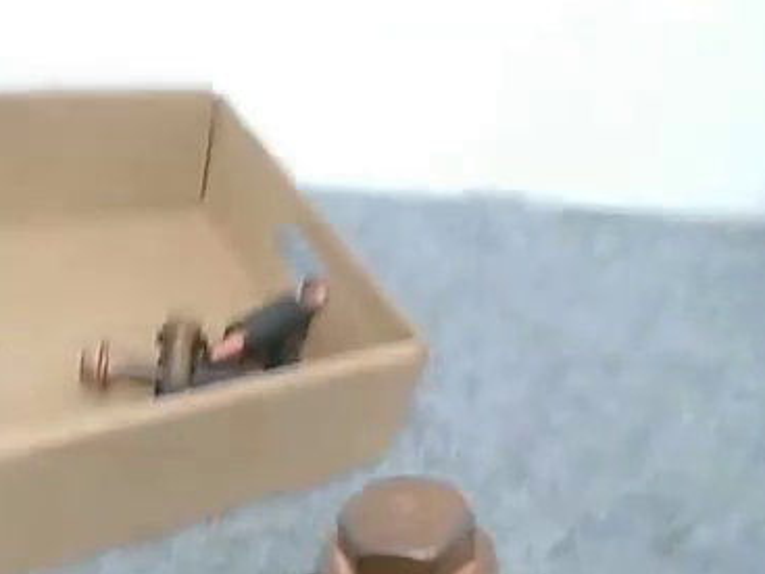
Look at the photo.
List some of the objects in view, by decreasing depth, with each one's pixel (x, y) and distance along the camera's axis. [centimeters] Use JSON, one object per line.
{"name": "black plastic part", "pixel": [276, 332], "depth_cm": 40.1}
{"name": "black plastic part", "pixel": [205, 374], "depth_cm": 38.5}

